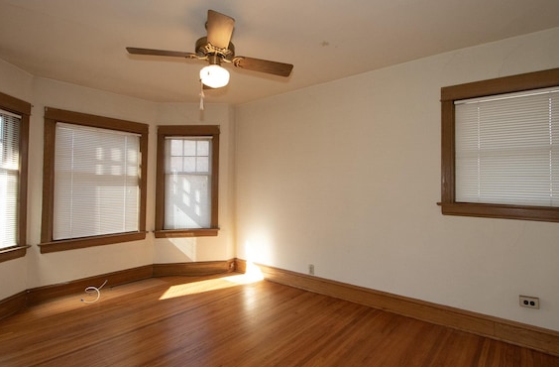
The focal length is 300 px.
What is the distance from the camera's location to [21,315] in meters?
3.12

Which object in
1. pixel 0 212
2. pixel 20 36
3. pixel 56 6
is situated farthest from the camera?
pixel 0 212

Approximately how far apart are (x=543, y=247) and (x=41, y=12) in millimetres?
4423

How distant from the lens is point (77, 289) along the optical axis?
3.79 meters

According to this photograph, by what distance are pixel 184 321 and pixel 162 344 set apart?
442 mm

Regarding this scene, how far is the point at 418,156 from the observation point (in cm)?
310

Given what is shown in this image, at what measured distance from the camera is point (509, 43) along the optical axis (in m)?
2.67

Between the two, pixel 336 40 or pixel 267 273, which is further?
pixel 267 273

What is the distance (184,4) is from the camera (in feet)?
7.18

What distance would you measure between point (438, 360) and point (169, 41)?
3.53 m

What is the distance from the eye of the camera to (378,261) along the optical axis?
3.34 m

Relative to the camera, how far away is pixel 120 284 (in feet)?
13.7

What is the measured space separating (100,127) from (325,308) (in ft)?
12.2

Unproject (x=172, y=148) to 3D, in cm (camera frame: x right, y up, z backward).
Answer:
(-166, 55, -466)

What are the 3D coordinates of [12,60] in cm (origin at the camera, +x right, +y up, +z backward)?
(-276, 127, -310)

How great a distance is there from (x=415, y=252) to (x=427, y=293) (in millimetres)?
417

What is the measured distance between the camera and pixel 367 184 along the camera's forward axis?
3.44 meters

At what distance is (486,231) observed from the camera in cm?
273

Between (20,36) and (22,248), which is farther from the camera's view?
(22,248)

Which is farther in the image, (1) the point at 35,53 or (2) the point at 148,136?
(2) the point at 148,136

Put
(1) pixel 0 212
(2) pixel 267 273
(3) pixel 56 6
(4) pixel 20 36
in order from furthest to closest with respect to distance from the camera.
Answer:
(2) pixel 267 273
(1) pixel 0 212
(4) pixel 20 36
(3) pixel 56 6

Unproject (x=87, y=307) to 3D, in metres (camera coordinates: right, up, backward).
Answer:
(-2.18, -1.41, -3.32)

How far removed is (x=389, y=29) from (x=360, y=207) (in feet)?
6.06
